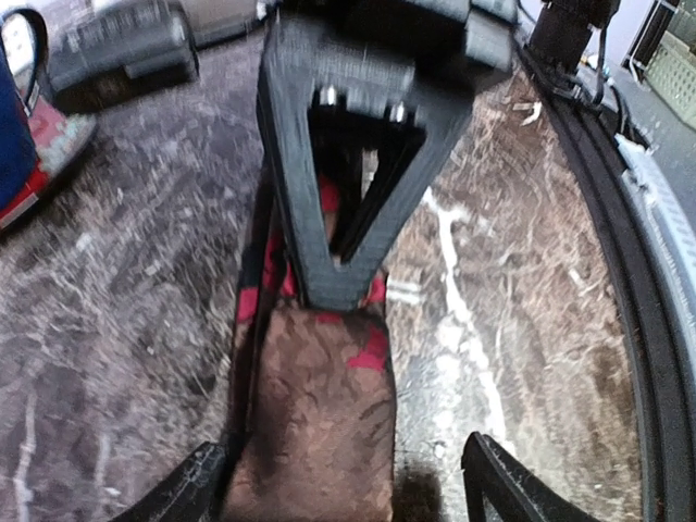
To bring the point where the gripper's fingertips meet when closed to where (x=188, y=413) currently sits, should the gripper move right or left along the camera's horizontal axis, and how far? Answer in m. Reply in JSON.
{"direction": "left", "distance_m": 0.051}

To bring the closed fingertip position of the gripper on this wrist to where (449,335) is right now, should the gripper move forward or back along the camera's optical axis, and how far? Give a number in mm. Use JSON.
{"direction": "forward", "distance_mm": 43}

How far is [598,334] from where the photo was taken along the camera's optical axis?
143 millimetres

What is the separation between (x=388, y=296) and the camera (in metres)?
0.143

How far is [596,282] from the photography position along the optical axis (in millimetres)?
162

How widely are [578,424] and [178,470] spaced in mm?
140

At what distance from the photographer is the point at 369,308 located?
0.383 feet

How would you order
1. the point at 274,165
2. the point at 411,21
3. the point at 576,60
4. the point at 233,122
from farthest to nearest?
the point at 576,60, the point at 233,122, the point at 274,165, the point at 411,21

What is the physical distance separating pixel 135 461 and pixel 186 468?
0.038 metres

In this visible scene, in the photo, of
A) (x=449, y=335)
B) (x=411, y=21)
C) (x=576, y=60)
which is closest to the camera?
(x=411, y=21)

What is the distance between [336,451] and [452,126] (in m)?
0.096

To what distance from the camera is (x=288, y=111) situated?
0.096 m

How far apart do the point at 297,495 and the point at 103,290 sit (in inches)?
4.22

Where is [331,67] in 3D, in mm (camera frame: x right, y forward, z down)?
(-2, 95, -54)

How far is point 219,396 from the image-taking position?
112 mm

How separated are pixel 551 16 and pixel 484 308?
0.356 m

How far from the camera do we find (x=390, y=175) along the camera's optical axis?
115mm

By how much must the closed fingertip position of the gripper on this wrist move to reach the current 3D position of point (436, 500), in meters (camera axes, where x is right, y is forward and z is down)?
(0.029, 0.007, 0.022)

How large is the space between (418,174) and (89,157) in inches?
6.92

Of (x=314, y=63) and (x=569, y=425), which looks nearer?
(x=314, y=63)

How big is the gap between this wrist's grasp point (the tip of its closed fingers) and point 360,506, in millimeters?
19

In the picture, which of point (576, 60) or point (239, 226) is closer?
point (239, 226)

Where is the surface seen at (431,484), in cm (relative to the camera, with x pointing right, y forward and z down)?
(3.0, 10.3, 7.1)

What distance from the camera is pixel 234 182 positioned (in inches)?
6.63

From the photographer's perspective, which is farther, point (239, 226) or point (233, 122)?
point (233, 122)

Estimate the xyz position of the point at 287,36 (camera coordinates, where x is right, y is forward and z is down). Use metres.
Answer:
(-0.014, 0.090, -0.063)

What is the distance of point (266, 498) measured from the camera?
7.4cm
